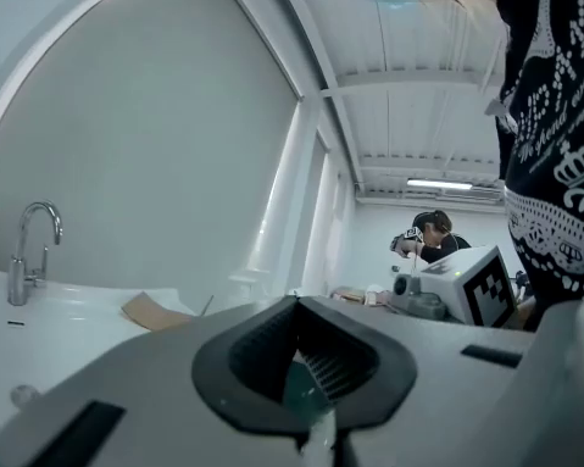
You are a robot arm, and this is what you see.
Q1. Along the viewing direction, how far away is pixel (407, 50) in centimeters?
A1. The depth is 90.8 centimeters.

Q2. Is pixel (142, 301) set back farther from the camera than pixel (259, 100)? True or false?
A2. false

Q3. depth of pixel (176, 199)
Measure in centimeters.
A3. Depth: 73.2 centimeters.

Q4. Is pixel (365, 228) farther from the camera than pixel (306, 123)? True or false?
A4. true

